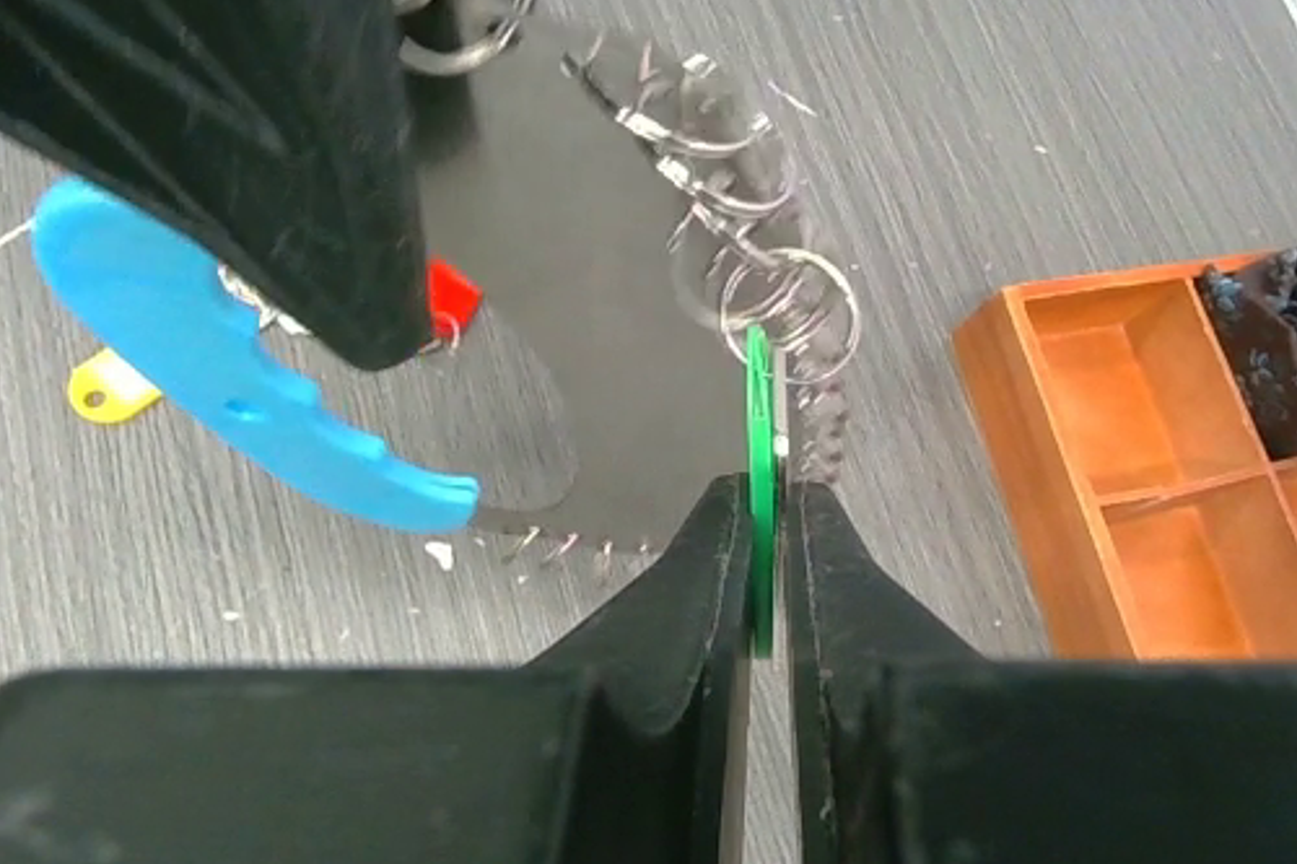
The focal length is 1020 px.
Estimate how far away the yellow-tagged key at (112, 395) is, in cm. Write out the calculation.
True size ≈ 2.3 cm
Endpoints: (77, 365), (134, 414)
Apparent size = √((134 - 77)² + (414 - 365)²) = 75 px
Distance from the camera = focal length × true size / apparent size = 1020 × 2.3 / 75 = 31.3 cm
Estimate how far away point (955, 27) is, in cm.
49.3
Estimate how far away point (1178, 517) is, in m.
0.420
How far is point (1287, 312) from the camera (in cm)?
43.2
